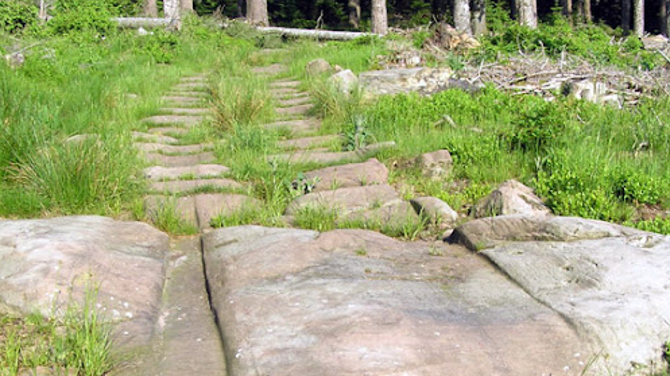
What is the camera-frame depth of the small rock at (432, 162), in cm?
661.3
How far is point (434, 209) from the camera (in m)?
5.551
